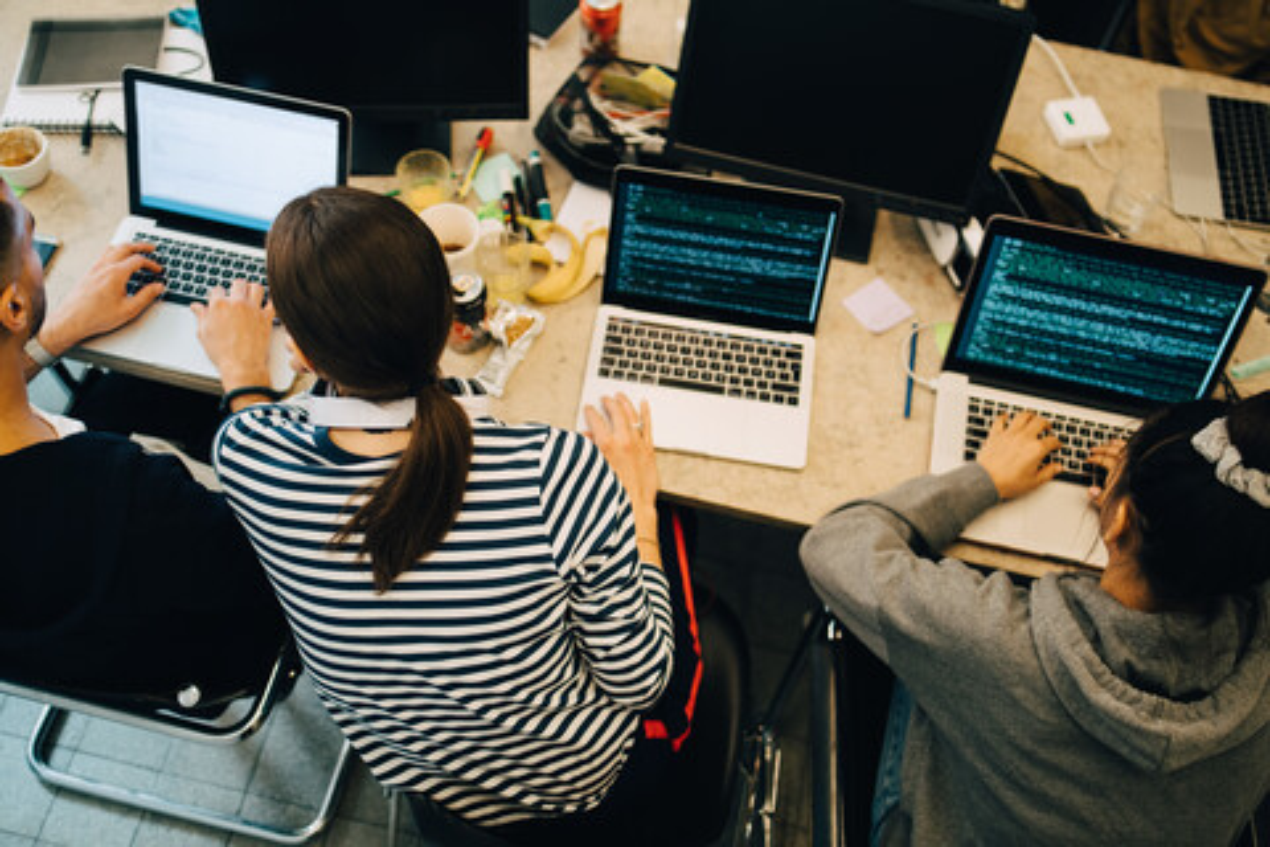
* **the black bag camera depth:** 1.78 m
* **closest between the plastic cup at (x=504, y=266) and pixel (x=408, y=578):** Pixel (x=408, y=578)
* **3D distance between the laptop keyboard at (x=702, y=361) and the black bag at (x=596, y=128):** 0.41 m
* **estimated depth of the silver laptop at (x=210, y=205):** 1.66 m
